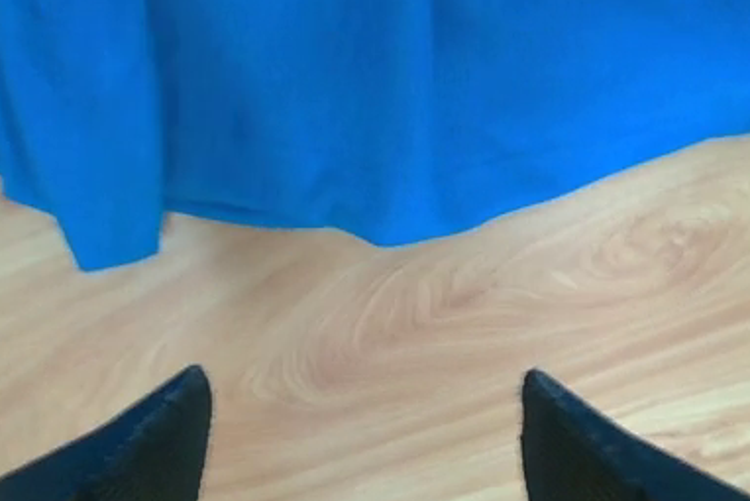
1. would 0.04 metres of forward travel leave the gripper short of the blue cloth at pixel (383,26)
Answer in JSON.
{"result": true}
